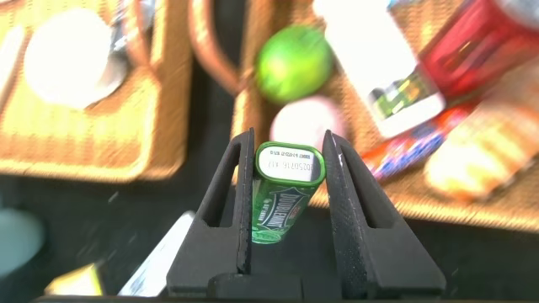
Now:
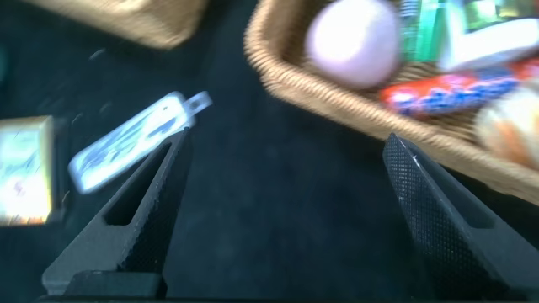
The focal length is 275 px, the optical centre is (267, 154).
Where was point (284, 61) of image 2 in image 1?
hidden
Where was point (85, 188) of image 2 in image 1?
out of view
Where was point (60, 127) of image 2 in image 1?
[101, 266]
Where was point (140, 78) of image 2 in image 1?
[153, 207]
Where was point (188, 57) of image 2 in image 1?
[186, 179]
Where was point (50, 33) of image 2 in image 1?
[71, 191]
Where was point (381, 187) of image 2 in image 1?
hidden
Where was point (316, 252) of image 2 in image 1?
out of view
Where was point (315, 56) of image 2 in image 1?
hidden
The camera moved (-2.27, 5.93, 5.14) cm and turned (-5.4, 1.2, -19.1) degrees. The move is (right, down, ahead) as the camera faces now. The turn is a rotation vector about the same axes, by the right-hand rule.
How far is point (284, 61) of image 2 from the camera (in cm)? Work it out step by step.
Match in image 1: hidden, so can't triangulate
Depth ~ 23.2 cm
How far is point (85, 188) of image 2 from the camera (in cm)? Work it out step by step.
Match in image 1: out of view, so can't triangulate
Depth ~ 27.3 cm
